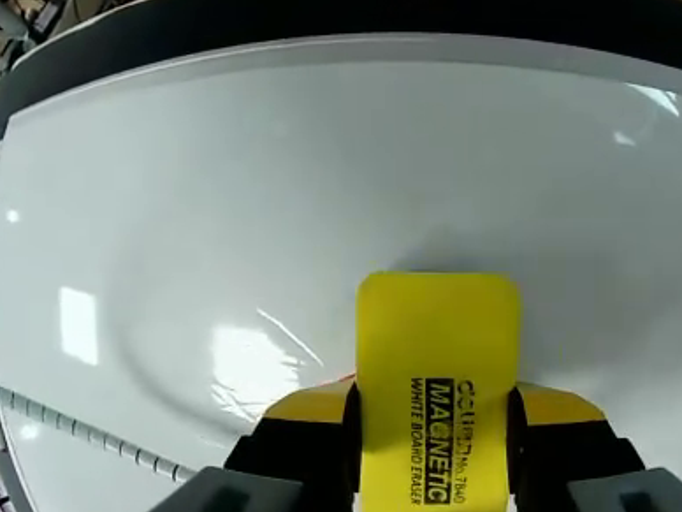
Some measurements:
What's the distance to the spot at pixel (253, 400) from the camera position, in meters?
0.153 meters or so.
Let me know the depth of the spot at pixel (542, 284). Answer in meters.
Maybe 0.127 meters.
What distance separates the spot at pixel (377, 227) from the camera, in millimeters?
It's roughly 143 millimeters from the lens.
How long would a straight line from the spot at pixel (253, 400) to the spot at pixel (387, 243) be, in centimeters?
I get 9.0 centimeters.
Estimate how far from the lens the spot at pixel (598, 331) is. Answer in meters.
Around 0.120 meters.
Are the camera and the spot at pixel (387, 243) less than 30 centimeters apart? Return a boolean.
True
